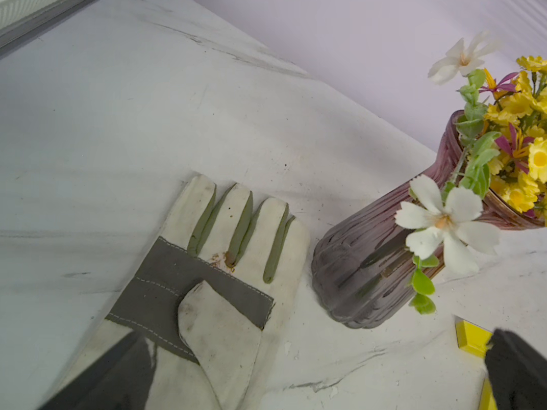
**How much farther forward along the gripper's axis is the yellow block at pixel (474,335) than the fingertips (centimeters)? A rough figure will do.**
about 23cm

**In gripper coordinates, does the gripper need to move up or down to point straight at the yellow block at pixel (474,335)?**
down

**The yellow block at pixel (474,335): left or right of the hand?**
right

